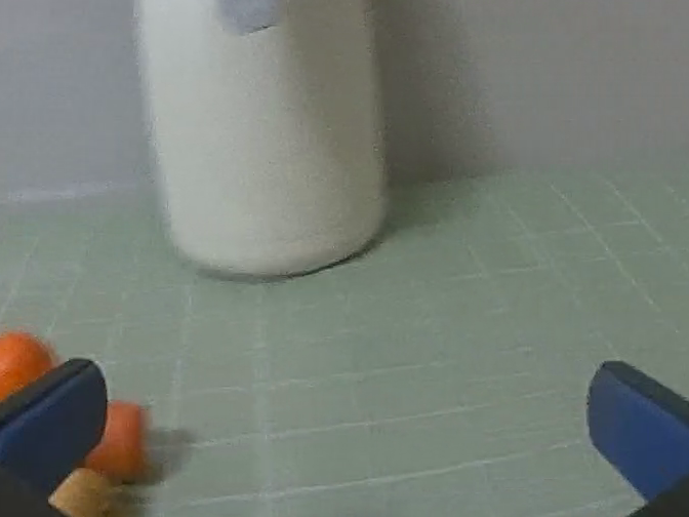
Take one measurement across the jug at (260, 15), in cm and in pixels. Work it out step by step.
True size ≈ 12.0 cm
Opposite edges: (138, 31), (366, 2)
Size in pixels = √((366 - 138)² + (31 - 2)²) = 230 px
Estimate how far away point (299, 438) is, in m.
0.28
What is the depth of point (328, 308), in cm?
37.4
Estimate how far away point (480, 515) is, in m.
0.24
